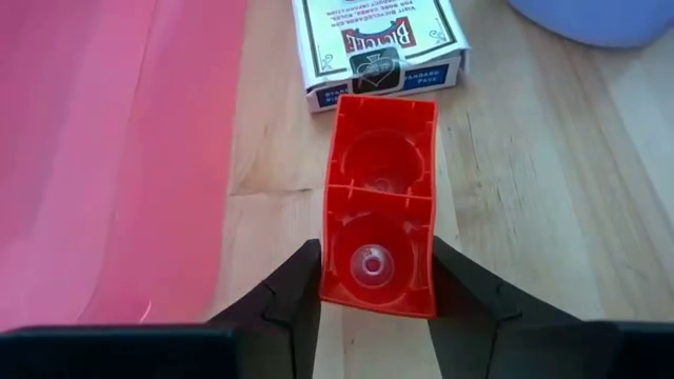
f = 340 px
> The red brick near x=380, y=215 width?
30 millimeters
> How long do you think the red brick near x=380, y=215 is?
59 millimeters
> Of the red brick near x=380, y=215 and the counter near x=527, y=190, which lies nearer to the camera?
The red brick
